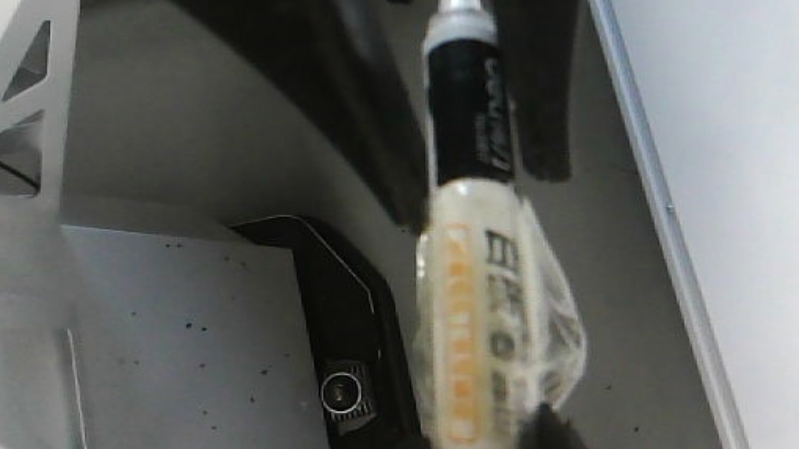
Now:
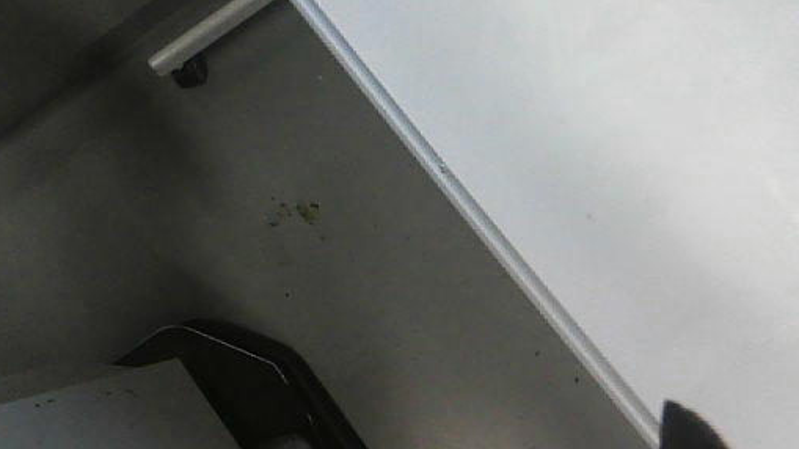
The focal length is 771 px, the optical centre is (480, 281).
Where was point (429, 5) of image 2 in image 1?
[737, 51]
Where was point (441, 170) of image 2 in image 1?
[663, 208]
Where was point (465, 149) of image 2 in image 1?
[701, 200]
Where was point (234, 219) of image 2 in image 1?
hidden
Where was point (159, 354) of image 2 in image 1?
[272, 237]
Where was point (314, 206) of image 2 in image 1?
hidden
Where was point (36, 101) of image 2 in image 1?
out of view
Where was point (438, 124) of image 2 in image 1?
[683, 165]
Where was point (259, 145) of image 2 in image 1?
hidden
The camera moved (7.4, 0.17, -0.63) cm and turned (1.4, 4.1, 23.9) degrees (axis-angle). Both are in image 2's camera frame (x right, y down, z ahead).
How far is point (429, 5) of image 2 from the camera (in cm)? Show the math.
In image 1: (737, 51)
Lens distortion: small
Corrected for the turn = (737, 51) rotated by (-1.4, -4.1, -23.9) degrees = (569, 3)
Shift in x = 569 − 429 = 140 px
Pixels from centre = 569 − 480 = 89 px
Depth = (focal length × move right − pixels from centre × move ahead) / shift = (771 × 7.4 − 89 × (-0.63)) / 140 = (5705.4 − (-56.07)) / 140 = 5761.47 / 140 = 41.2 cm
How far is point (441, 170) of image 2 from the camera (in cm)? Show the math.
In image 1: (663, 208)
Lens distortion: small
Corrected for the turn = (663, 208) rotated by (-1.4, -4.1, -23.9) degrees = (566, 172)
Shift in x = 566 − 441 = 125 px
Pixels from centre = 566 − 480 = 86 px
Depth = (focal length × move right − pixels from centre × move ahead) / shift = (771 × 7.4 − 86 × (-0.63)) / 125 = (5705.4 − (-54.18)) / 125 = 5759.58 / 125 = 46.1 cm
